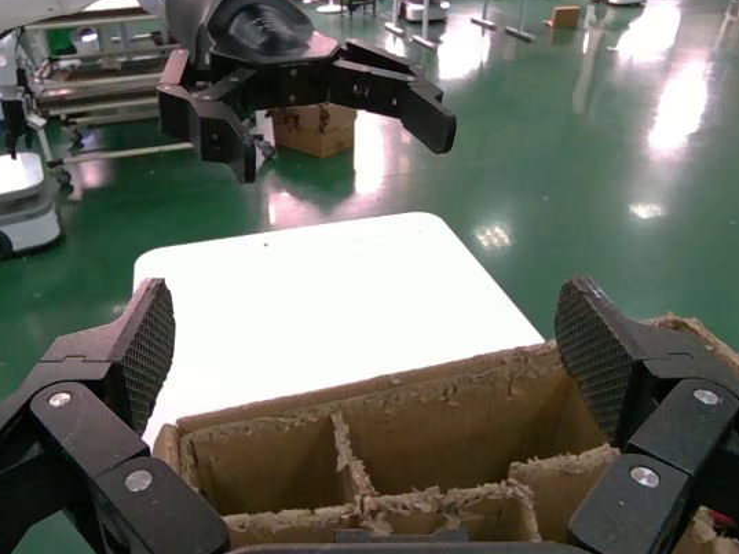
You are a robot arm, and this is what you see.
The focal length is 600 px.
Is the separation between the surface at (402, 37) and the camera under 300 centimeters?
No.
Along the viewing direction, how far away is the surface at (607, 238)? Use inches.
Close to 97.9 inches.
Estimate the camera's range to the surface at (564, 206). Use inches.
The camera is 106.5 inches from the surface at (564, 206).
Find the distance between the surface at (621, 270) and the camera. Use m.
2.299 meters from the camera.
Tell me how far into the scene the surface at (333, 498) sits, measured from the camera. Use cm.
43.4 centimeters, roughly.
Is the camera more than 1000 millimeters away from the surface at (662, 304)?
Yes.
